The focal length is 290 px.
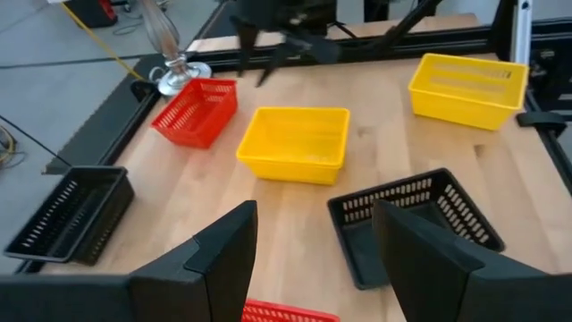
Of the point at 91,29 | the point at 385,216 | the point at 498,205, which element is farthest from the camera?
the point at 91,29

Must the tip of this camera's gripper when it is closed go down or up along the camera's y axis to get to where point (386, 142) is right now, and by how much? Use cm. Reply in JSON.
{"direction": "up", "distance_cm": 5.4}

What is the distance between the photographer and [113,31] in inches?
136.88

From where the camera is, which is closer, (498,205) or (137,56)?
(498,205)

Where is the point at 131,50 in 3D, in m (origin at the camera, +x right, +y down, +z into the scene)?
(-1.643, -1.190, 3.016)

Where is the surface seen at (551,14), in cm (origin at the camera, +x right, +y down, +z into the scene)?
(57.1, -32.3, 62.3)

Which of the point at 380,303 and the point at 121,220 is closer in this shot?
the point at 380,303

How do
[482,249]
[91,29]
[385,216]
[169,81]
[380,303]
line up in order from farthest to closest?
1. [91,29]
2. [169,81]
3. [380,303]
4. [385,216]
5. [482,249]

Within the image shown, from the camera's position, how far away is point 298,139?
0.498 m

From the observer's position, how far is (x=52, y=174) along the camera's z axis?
1.919 metres

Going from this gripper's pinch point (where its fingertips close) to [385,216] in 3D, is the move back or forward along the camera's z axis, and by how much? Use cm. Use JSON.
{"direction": "back", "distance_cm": 1.8}

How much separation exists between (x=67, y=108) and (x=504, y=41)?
9.864ft

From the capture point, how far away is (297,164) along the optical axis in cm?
40.0

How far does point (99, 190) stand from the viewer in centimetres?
49.8

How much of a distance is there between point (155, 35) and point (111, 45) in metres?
3.347

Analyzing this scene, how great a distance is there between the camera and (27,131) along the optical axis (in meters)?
2.328

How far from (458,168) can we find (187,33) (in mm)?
3282

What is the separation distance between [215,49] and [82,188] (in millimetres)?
491

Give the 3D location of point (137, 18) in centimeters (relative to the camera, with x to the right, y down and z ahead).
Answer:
(-191.5, -184.4, 363.6)

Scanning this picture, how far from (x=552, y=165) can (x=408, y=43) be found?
0.367m

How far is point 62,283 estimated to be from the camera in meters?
0.035

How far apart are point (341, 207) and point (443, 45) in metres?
0.462

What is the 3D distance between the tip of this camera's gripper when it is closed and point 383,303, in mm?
268

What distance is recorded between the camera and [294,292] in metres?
0.345

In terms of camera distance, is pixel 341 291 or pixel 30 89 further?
pixel 30 89

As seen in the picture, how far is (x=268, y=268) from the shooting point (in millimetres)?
370

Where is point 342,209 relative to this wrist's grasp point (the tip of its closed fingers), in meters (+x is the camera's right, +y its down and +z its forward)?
(0.058, 0.038, 0.255)
